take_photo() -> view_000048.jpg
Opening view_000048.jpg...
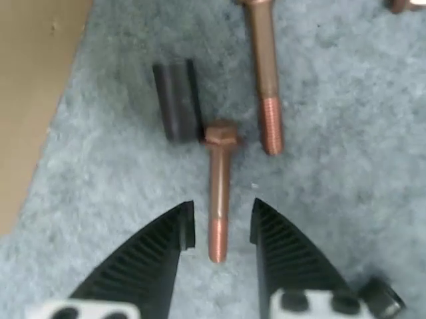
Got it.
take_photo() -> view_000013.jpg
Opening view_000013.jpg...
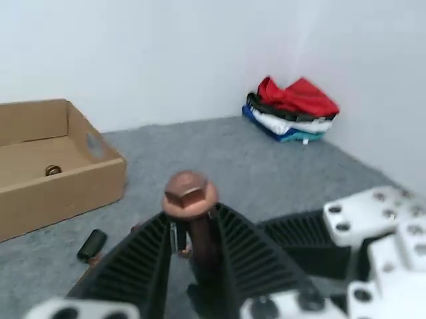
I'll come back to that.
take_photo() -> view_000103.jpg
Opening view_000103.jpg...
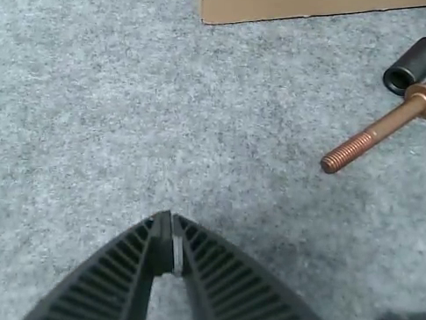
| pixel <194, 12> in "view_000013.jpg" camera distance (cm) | 53.1 |
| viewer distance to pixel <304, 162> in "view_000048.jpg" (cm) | 14.8 |
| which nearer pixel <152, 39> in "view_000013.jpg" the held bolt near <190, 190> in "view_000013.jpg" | held bolt near <190, 190> in "view_000013.jpg" |
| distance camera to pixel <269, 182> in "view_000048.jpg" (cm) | 15.2 |
